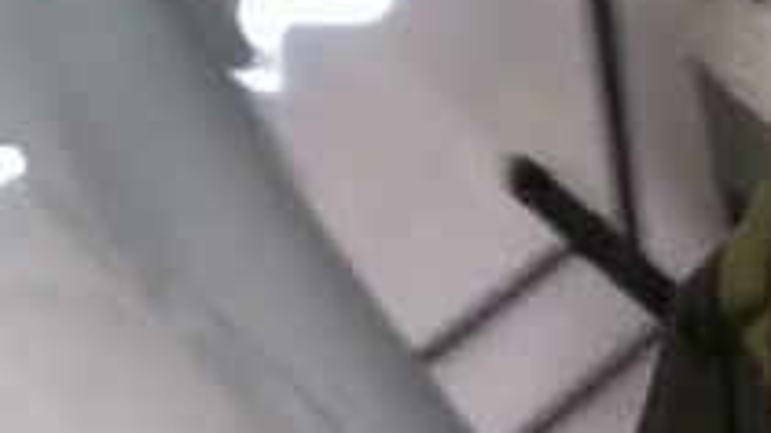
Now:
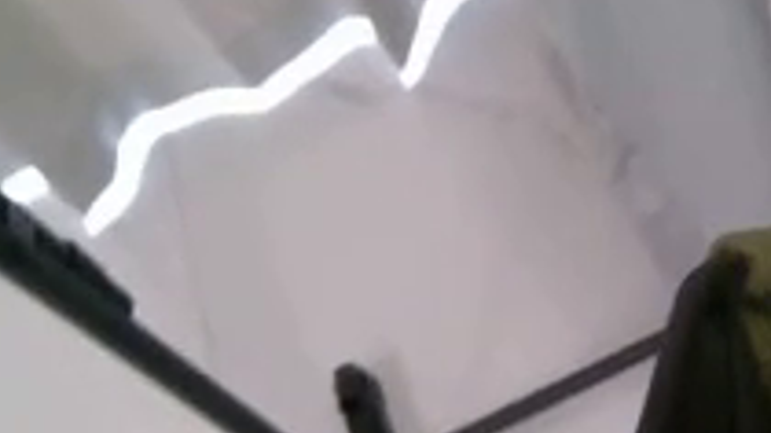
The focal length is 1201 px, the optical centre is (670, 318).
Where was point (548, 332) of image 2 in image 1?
out of view
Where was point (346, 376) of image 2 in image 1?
out of view
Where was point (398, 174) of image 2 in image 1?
out of view
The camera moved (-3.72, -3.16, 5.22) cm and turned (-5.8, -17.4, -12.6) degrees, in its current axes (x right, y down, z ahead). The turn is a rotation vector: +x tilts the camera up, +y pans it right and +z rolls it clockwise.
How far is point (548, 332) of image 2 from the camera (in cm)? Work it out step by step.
Match in image 1: out of view, so can't triangulate
Depth ~ 120.1 cm
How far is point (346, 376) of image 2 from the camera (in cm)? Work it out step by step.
Match in image 1: out of view, so can't triangulate
Depth ~ 118.2 cm
